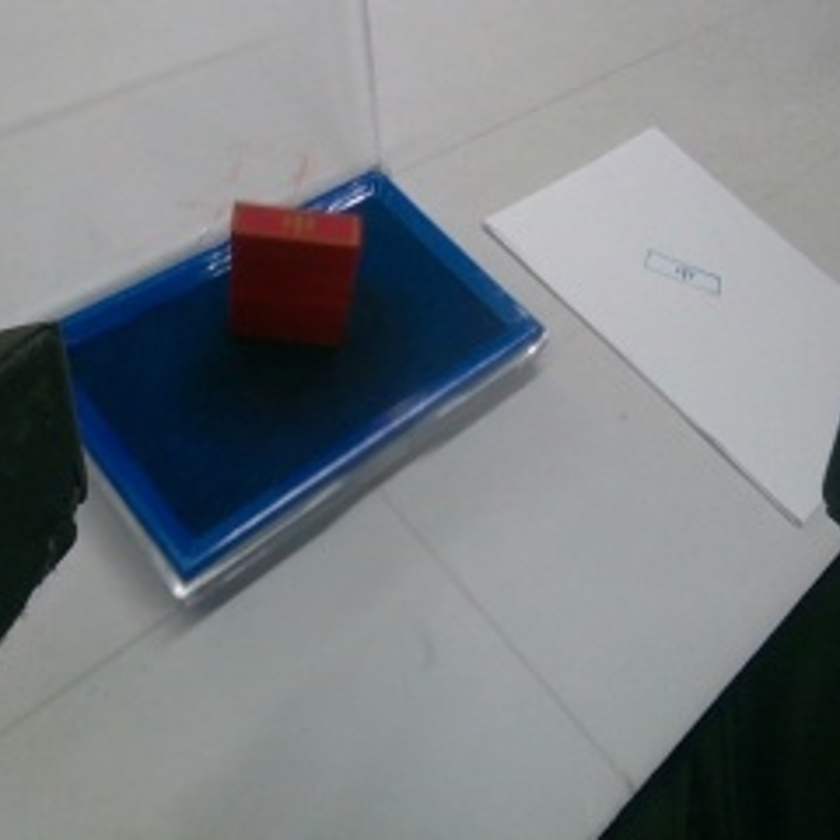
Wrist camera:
Prompt: What width must the gripper clear to close on the red block in centimeters? Just the number.
Response: 3.2

Prompt: In this picture, how far from the camera is the paper sheet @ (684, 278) in centimeters? Just the number.
Response: 28.6

